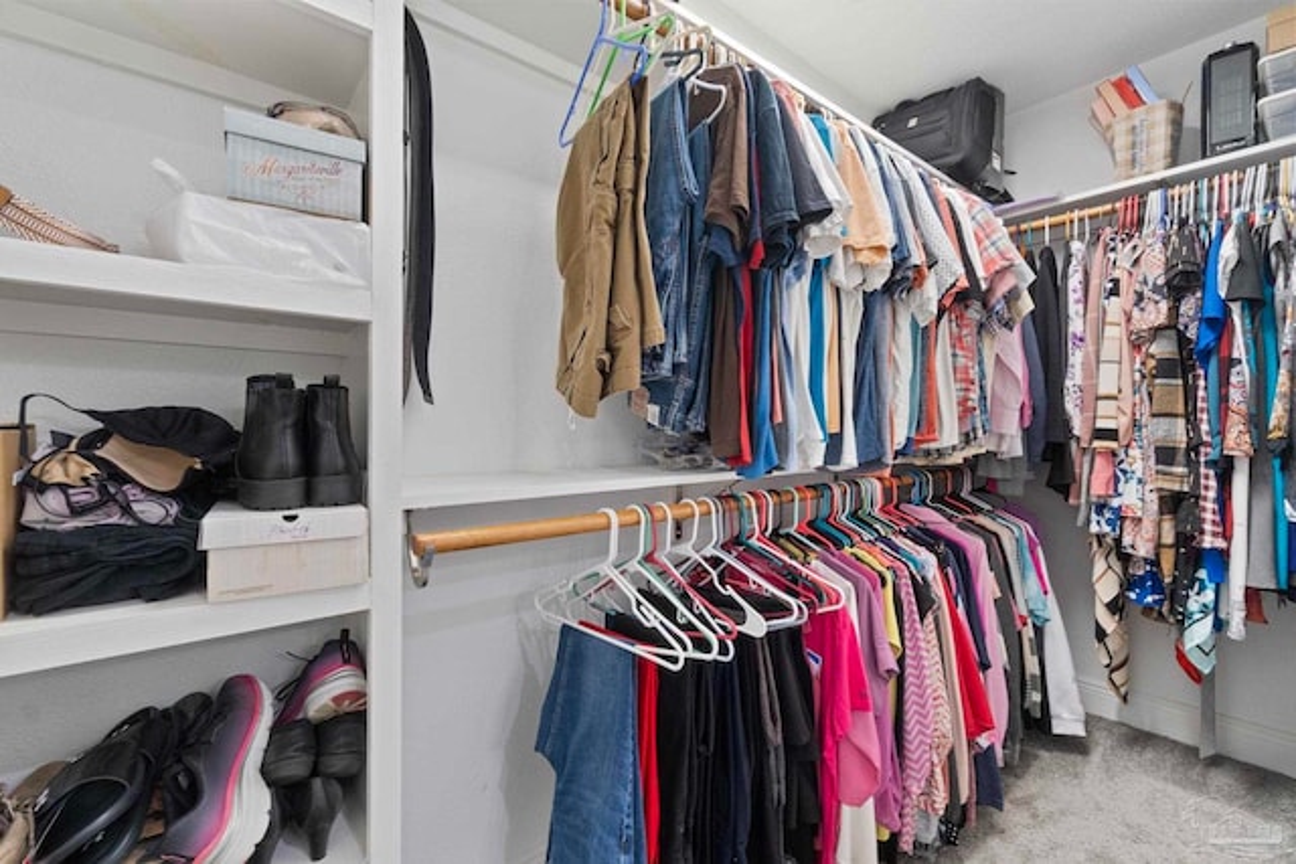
* **far object the point at (786, 688) vs the point at (142, 510):** The point at (786, 688).
* **deeper of the point at (65, 593) and the point at (209, 664):** The point at (209, 664).
* **depth to the decorative storage box at (282, 549):** 104.3 centimetres.
* **point-to-point distance the black ankle boot at (272, 446)–the decorative storage box at (282, 549):** 17.0 centimetres.
* **Distance (the point at (209, 664), the point at (65, 593)):** 43.7 centimetres.
* **the black ankle boot at (272, 446) depth estimate:** 107.0 centimetres.
* **distance between the point at (786, 688) and the point at (142, 510):** 134.9 centimetres.
